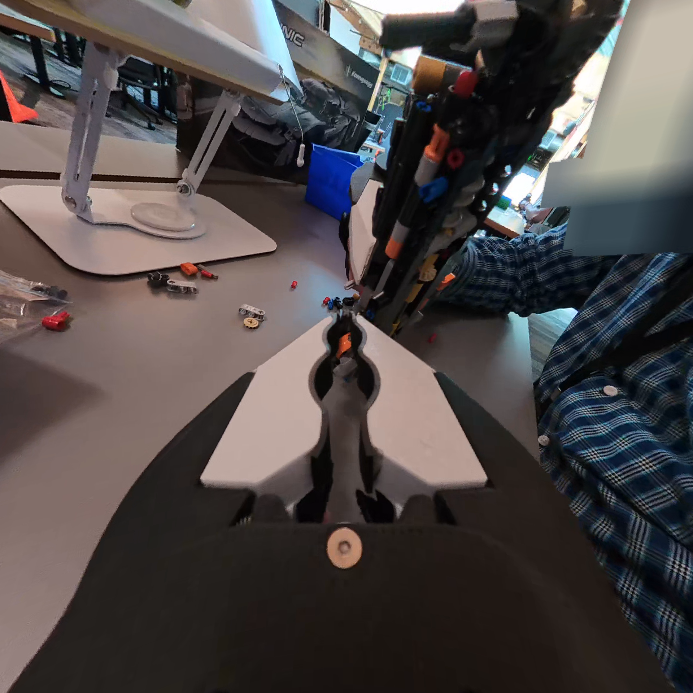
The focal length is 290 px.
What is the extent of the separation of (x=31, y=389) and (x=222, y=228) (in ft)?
0.918

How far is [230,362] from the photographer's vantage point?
8.73 inches

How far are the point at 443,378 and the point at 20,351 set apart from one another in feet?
0.772

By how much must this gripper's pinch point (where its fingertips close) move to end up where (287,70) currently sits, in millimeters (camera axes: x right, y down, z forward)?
(-73, -330, 212)

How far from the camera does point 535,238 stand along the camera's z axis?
1.431ft

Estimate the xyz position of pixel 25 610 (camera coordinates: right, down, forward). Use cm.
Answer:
(-11.5, 9.5, 10.4)

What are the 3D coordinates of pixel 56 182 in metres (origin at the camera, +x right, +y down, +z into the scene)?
(-0.318, -0.180, 0.319)

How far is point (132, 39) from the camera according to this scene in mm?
183

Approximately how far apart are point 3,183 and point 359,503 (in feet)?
1.441

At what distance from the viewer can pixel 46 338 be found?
18.2 cm

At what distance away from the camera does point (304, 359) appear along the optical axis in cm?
10.1

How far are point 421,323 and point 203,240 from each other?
0.285 m

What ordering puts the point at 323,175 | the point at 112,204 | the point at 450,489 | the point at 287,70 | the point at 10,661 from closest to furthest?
the point at 450,489
the point at 10,661
the point at 112,204
the point at 287,70
the point at 323,175

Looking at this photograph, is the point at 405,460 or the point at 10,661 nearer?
the point at 405,460

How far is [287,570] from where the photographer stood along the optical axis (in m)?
0.047

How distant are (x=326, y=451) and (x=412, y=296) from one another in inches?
4.53

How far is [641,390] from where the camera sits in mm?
250

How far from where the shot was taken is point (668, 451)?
213 millimetres

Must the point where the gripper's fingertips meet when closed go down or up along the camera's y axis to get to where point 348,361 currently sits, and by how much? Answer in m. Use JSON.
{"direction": "down", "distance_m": 0.028}

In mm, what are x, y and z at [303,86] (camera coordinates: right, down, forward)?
(-84, -510, 569)

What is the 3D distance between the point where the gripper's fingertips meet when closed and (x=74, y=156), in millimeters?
277

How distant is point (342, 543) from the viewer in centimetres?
5.1

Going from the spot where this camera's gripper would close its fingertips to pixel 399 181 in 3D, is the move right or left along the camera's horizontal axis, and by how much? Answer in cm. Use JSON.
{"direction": "right", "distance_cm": 2.1}

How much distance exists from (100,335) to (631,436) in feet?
1.314

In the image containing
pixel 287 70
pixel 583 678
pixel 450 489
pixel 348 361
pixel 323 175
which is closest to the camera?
pixel 583 678

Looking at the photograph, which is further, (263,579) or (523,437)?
(523,437)

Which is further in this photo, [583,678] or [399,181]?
[399,181]
